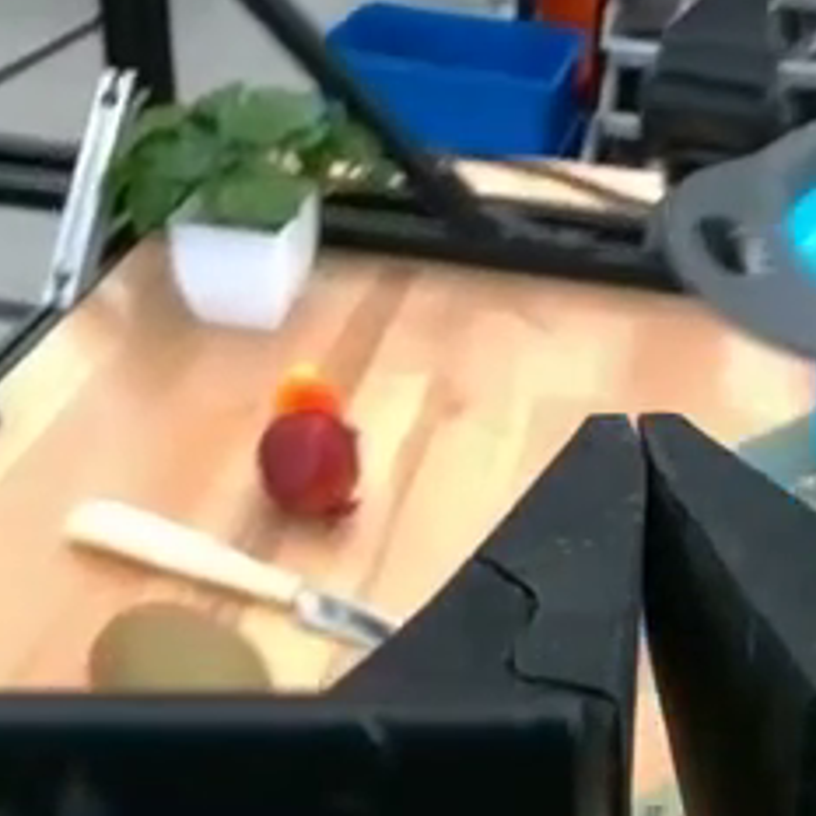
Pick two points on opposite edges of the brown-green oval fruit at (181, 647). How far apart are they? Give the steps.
Actual span ≈ 5.6 cm
Edge pixels: (92, 647), (253, 647)
Span in pixels = 253 − 92 = 161 px
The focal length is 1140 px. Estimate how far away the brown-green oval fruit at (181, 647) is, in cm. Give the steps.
Distance from the camera = focal length × actual span ÷ span in pixels = 1140 × 5.6 ÷ 161 = 39.7 cm
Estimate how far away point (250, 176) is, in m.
0.59
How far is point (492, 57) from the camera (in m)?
2.57
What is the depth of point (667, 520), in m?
0.09
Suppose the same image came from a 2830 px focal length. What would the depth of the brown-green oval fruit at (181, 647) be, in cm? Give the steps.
Distance from the camera = focal length × actual span ÷ span in pixels = 2830 × 5.6 ÷ 161 = 98.4 cm
